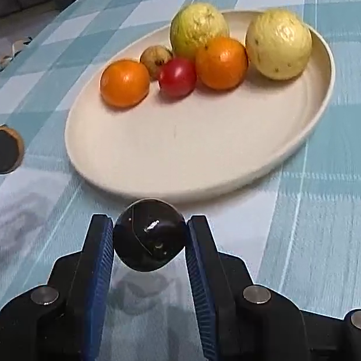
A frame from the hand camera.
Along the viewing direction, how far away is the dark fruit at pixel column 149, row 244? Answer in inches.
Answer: It's roughly 5 inches from the lens.
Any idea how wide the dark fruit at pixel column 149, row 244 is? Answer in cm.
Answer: That'd be about 3 centimeters.
